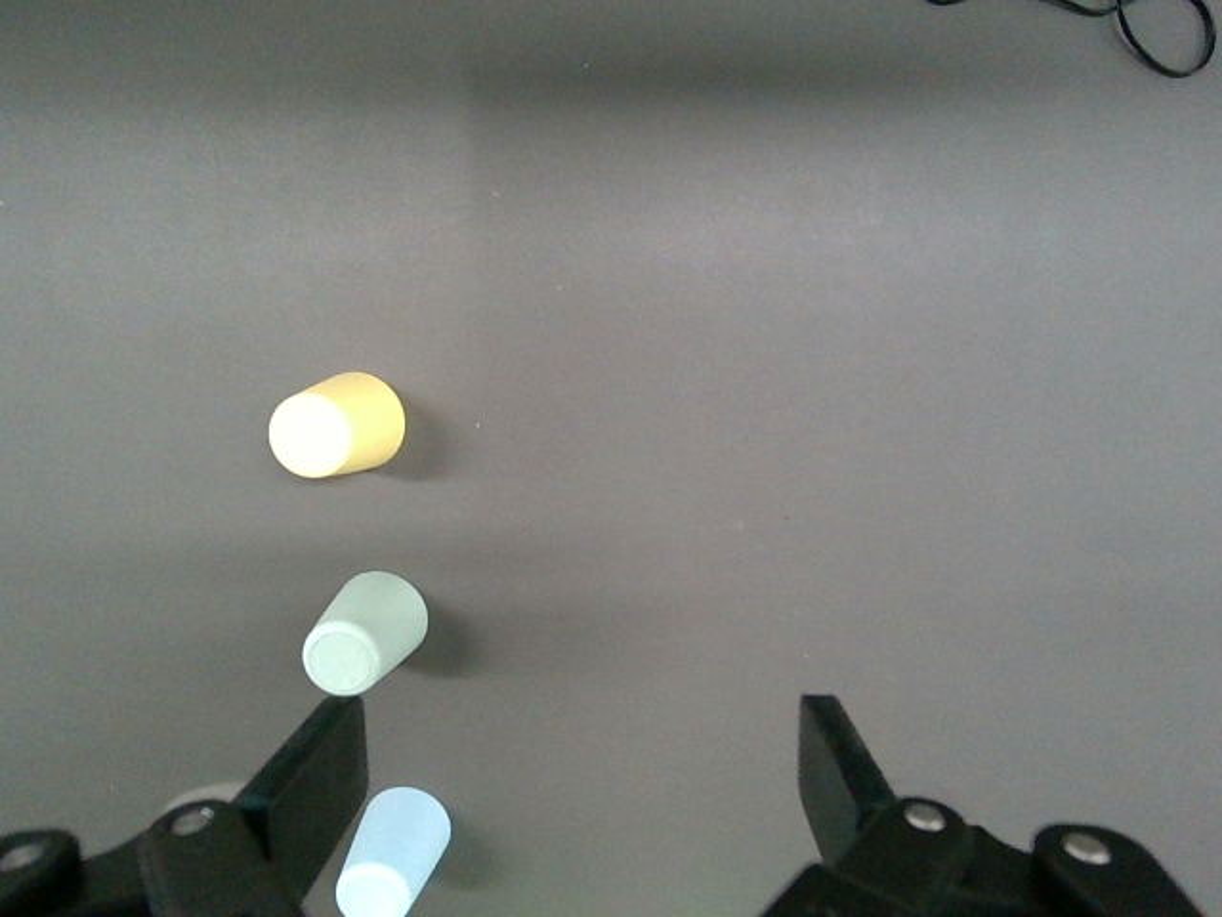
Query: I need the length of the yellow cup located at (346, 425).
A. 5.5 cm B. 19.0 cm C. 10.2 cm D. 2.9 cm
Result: C
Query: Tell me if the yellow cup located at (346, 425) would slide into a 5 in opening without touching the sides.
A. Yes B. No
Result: A
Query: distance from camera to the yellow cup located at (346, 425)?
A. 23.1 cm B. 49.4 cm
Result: B
